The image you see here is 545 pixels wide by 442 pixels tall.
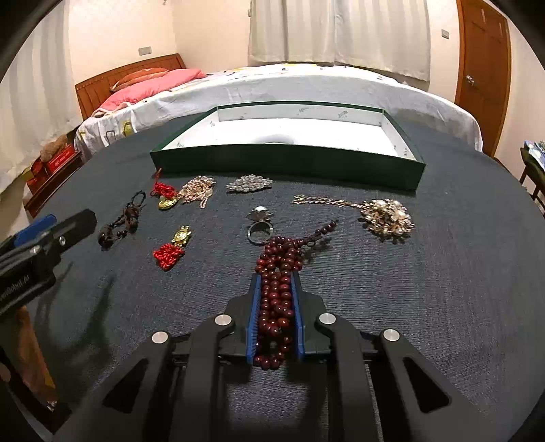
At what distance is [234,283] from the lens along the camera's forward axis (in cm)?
13.2

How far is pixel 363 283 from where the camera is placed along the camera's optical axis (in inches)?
4.85

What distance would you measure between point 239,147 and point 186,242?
0.353ft

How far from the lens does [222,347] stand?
0.209 ft

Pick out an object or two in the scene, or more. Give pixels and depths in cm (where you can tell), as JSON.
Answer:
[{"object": "red tassel", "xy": [171, 248], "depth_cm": 14.9}, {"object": "green box", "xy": [289, 159], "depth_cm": 19.7}, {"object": "crystal brooch", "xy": [250, 184], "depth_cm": 19.8}, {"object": "rose-gold chain", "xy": [199, 189]}, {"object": "dark table cloth", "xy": [443, 289], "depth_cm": 10.9}, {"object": "pearl pendant necklace", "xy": [386, 216]}]

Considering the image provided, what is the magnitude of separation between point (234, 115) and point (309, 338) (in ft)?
1.357

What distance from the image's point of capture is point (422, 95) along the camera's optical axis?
0.390 m

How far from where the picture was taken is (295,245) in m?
0.135

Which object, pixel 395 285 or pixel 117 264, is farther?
pixel 117 264

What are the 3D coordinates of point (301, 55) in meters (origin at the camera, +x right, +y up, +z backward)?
(0.229, 1.504, -1.348)

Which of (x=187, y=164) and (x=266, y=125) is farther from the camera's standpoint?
(x=266, y=125)

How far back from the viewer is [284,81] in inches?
19.59

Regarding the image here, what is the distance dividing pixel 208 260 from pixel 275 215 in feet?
0.214

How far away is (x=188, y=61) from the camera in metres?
1.581

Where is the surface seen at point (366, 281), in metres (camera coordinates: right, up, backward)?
(0.059, -0.034, -0.124)

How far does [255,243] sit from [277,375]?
0.093 m

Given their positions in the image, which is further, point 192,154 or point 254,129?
point 254,129

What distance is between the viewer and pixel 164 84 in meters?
1.019
